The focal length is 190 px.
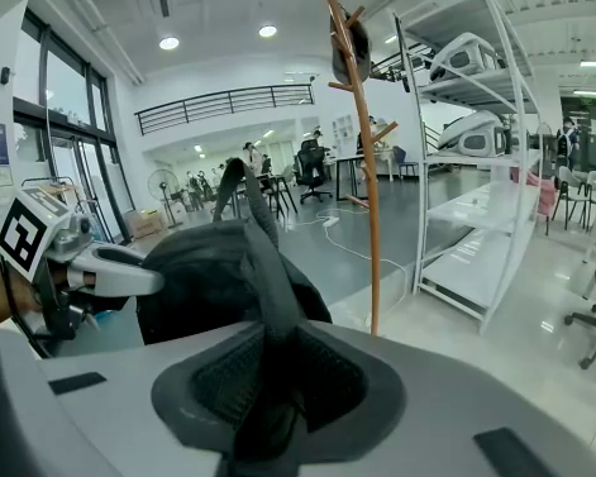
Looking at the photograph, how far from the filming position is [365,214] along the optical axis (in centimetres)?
249.8

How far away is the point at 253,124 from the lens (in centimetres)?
532.6

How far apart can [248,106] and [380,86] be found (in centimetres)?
388.8

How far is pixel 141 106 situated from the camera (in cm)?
391.1

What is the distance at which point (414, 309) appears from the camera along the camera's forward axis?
128.3 centimetres

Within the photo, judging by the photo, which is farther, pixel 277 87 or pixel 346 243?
pixel 277 87

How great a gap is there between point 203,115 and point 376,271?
640.5 centimetres

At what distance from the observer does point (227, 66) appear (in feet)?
14.157

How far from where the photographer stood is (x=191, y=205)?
5.080 meters

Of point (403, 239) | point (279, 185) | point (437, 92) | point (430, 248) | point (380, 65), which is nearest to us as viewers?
point (437, 92)

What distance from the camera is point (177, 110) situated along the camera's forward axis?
440.1 centimetres

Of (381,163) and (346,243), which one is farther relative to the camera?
(381,163)

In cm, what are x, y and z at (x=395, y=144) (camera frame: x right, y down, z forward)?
(234.8, -218.1, 399.6)

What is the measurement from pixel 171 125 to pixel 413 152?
664.9 cm

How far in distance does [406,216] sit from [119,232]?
17.284ft

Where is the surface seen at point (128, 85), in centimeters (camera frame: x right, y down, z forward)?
(-505.1, -458.5, 341.1)

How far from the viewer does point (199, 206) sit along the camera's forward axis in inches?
202.10

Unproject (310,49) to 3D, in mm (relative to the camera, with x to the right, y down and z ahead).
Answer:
(566, -6401, 4802)

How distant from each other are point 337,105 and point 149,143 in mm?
5863

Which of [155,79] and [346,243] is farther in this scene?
[155,79]

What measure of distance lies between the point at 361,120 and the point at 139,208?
5708 mm

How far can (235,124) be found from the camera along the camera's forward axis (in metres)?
5.139

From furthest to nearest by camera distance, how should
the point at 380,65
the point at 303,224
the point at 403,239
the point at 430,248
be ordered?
the point at 380,65 > the point at 303,224 > the point at 403,239 > the point at 430,248
